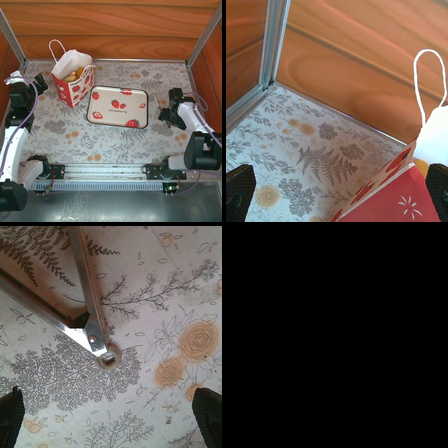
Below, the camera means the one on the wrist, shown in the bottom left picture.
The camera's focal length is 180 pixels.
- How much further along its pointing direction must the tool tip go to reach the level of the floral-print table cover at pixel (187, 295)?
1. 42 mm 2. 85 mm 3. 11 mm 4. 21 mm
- 2.
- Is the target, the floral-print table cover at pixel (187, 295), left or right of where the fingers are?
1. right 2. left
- 1.
